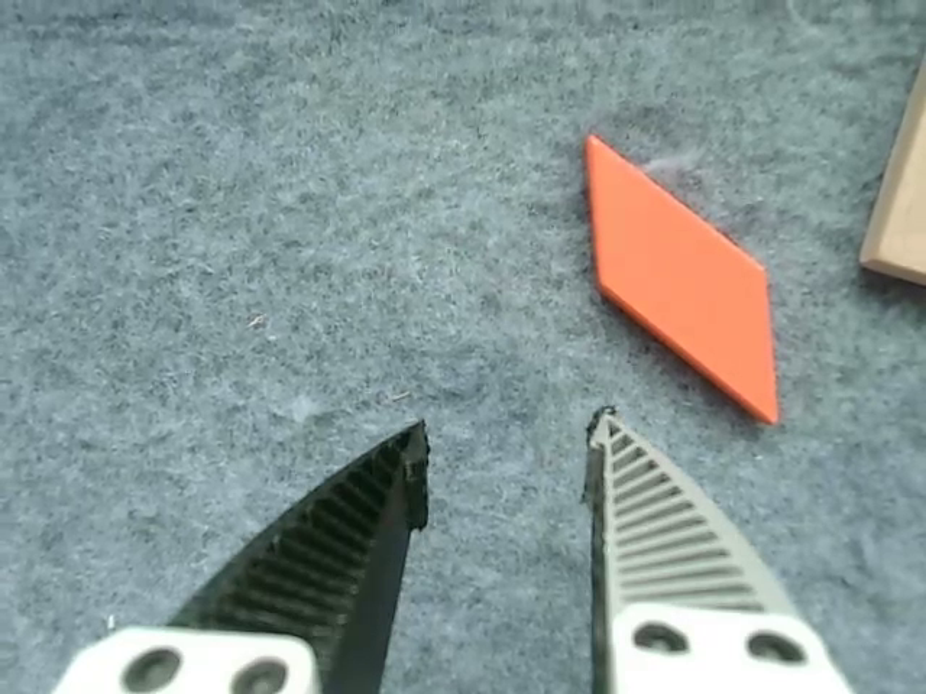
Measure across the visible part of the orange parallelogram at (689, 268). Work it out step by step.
Real size ≈ 2.6 cm
Opposite edges: (643, 327), (719, 232)
Size in the image = sqrt((719 - 643)^2 + (327 - 232)^2) = 122 px
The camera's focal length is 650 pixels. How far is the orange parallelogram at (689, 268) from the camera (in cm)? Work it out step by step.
Depth = focal length * real size / size in the image = 650 * 2.6 / 122 = 13.9 cm
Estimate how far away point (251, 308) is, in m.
0.163
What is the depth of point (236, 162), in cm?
16.5
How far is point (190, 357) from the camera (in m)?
0.165
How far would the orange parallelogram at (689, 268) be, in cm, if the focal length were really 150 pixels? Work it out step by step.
Depth = focal length * real size / size in the image = 150 * 2.6 / 122 = 3.2 cm
